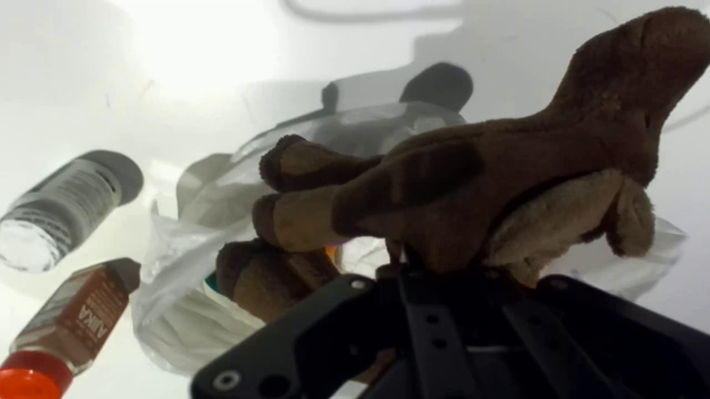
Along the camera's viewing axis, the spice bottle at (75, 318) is 30.1 centimetres out.
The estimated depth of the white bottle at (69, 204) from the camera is 26.2 centimetres.
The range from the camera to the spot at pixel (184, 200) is 33.1 centimetres.
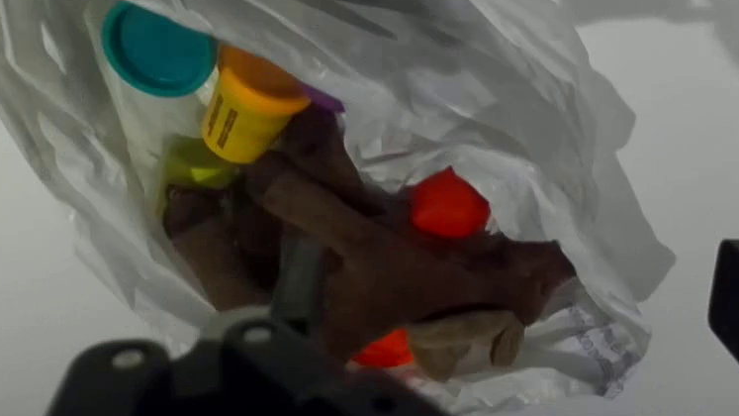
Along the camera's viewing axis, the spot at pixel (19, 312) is 54.0 centimetres out.
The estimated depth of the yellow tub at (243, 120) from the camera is 35.6 centimetres.
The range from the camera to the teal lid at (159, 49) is 32.6 centimetres.
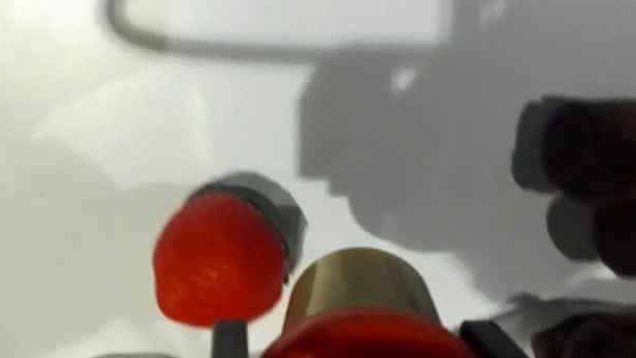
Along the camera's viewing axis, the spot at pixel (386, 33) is 25.8 centimetres out.
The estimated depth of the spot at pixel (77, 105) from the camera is 25.9 centimetres.
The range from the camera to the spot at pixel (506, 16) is 25.9 centimetres.
